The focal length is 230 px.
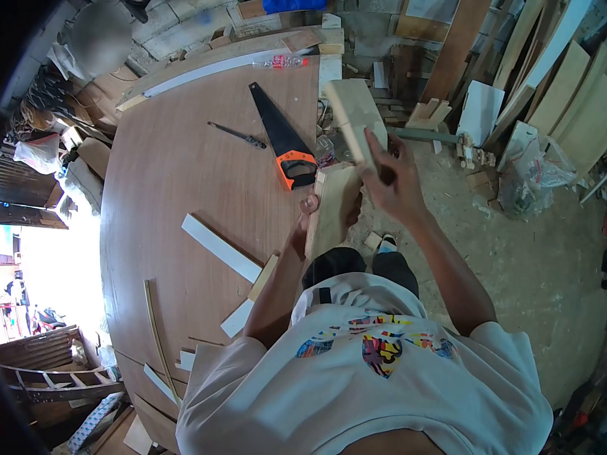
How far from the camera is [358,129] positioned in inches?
12.43

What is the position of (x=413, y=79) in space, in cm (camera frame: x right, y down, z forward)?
(73.2, -106.3, 127.1)

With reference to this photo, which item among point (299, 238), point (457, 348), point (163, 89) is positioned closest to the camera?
point (457, 348)

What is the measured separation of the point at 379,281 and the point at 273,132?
0.612 meters

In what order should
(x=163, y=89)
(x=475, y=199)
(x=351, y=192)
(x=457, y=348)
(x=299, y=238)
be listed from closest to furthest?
(x=457, y=348), (x=351, y=192), (x=299, y=238), (x=163, y=89), (x=475, y=199)

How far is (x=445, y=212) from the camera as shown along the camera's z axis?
139.2 centimetres

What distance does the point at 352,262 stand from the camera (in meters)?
0.553

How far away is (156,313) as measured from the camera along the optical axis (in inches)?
32.99

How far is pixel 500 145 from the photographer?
127.3 centimetres

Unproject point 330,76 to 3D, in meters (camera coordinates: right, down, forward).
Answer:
(0.084, -0.587, 0.767)

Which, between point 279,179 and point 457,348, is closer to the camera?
point 457,348

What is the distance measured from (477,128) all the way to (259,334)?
1.831 m

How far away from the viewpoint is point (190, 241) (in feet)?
2.663

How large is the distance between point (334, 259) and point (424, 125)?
4.297ft

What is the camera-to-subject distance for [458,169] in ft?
4.573

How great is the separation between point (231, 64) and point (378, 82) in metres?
1.091

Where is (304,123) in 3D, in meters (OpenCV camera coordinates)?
(-0.004, -0.369, 0.773)

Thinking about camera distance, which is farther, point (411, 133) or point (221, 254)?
point (411, 133)

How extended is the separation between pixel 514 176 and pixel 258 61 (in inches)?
64.05

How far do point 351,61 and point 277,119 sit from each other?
1.062 metres

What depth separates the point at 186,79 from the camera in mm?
892

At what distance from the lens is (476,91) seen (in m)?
1.034

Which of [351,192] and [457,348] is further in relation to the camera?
[351,192]
